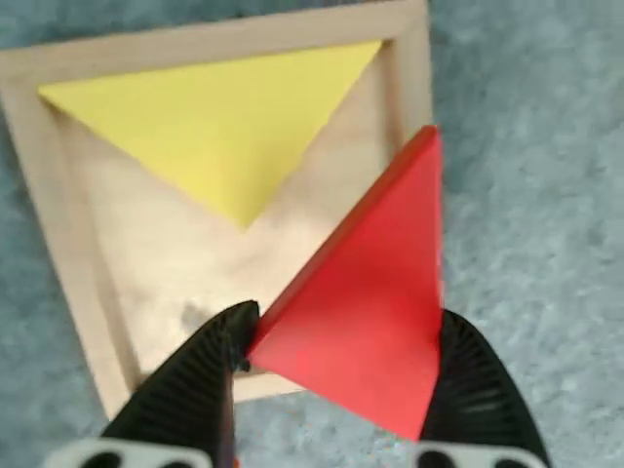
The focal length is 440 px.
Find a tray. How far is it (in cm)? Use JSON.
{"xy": [59, 245], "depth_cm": 13.3}
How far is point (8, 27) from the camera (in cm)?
12.2
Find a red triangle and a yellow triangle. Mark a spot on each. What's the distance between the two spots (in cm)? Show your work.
Red triangle: pixel (366, 311), depth: about 10.3 cm
Yellow triangle: pixel (220, 123), depth: about 12.6 cm
Difference in the image plane: about 6.4 cm
Depth difference = 12.6 - 10.3 = 2.3 cm
Straight-line distance = sqrt(difference in the image plane^2 + depth difference^2) = sqrt(6.4^2 + 2.3^2) = 6.8 cm
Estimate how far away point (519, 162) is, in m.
0.152
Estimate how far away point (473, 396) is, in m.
0.088
